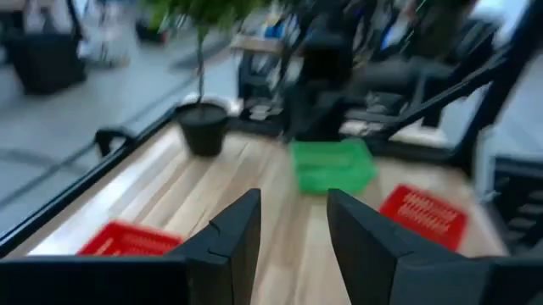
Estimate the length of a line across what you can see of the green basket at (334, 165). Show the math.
Physical size ≈ 15.4 cm
Edge pixels: (294, 168), (373, 165)
Apparent size = sqrt((373 - 294)^2 + (168 - 165)^2) = 79 px
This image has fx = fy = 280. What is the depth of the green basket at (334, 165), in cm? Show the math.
Distance = focal length * physical size / apparent size = 280 * 15.4 / 79 = 54.6 cm
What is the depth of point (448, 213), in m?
0.463
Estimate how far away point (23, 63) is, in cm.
252.1
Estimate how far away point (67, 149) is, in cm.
204.1
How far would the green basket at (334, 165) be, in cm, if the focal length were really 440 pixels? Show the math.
Distance = focal length * physical size / apparent size = 440 * 15.4 / 79 = 85.8 cm
